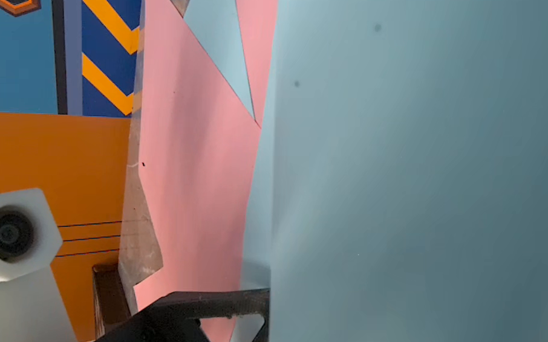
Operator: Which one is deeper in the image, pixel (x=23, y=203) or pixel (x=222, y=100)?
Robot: My answer is pixel (x=222, y=100).
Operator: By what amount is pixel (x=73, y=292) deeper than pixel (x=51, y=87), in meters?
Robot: Pixel (x=73, y=292) is 0.269 metres farther back.
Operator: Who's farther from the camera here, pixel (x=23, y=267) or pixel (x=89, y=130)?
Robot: Pixel (x=89, y=130).
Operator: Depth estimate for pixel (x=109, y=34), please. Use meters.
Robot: Around 0.486 metres.
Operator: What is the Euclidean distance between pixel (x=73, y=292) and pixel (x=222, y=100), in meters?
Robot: About 0.669 metres apart.
